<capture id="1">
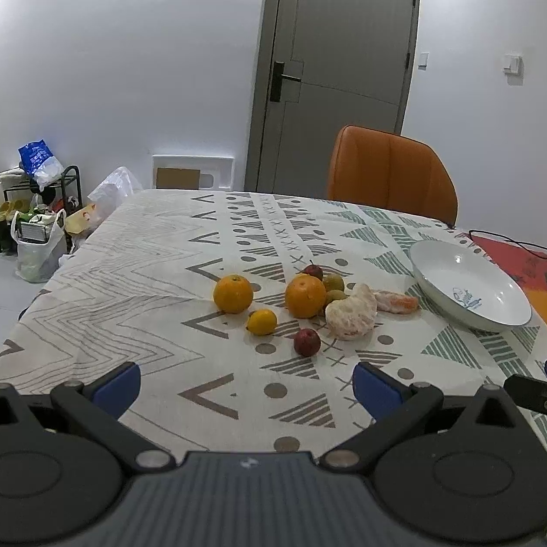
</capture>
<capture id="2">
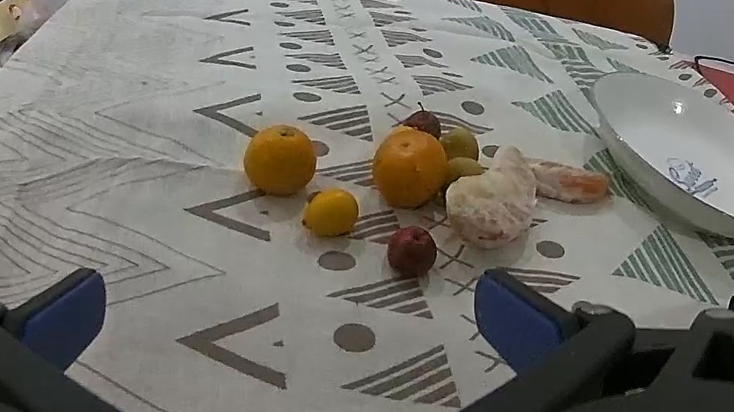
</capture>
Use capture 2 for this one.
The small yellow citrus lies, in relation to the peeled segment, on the left side of it in the image.
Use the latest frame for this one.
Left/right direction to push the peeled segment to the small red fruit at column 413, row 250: left.
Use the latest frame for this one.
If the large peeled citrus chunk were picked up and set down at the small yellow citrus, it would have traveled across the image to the left.
